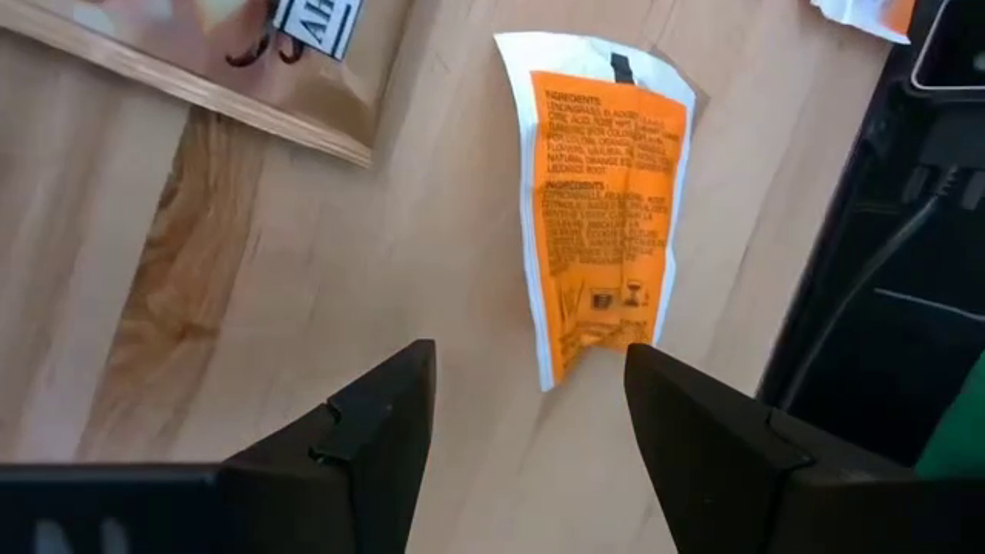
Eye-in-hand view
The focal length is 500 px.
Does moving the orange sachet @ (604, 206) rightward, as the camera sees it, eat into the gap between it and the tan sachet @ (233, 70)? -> no
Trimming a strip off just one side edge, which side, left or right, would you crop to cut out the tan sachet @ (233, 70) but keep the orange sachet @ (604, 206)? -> left
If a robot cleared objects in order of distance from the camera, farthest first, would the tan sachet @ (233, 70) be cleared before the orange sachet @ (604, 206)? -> no
